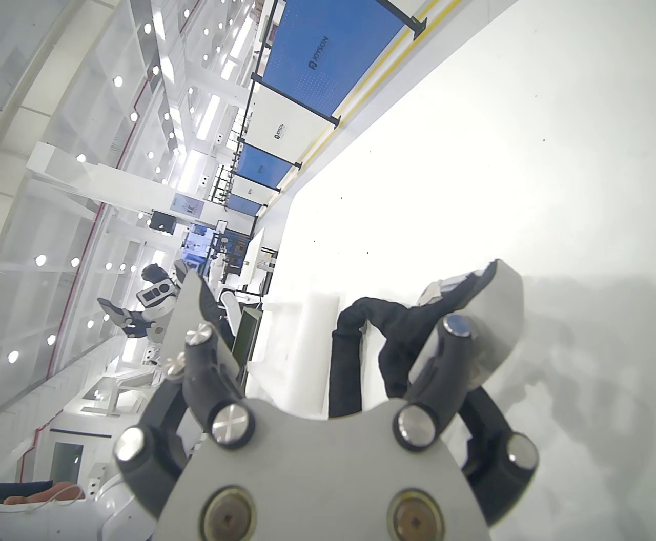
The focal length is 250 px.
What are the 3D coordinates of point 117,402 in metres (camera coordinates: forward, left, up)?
(4.240, 3.930, -2.652)

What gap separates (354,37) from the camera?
2.137 m

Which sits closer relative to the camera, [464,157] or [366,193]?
[464,157]

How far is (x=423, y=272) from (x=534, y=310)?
9.4 centimetres

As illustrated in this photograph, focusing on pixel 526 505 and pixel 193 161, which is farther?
pixel 193 161

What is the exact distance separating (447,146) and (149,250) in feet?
21.679

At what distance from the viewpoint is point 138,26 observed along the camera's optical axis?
3.481 meters

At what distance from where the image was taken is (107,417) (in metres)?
4.038

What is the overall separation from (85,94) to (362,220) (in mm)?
5275

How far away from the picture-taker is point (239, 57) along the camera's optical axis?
490.1 cm

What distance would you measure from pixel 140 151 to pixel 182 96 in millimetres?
1445

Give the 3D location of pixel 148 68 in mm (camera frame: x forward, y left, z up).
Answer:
(4167, 3293, 3489)

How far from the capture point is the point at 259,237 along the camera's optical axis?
2.607 metres

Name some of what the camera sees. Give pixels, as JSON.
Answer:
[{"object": "chain", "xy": [359, 328]}]

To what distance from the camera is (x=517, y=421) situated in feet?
0.440

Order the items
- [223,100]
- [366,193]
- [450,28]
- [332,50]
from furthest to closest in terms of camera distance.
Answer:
1. [223,100]
2. [332,50]
3. [450,28]
4. [366,193]

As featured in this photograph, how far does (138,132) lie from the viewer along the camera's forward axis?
4614 millimetres

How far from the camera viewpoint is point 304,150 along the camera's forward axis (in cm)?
405.5
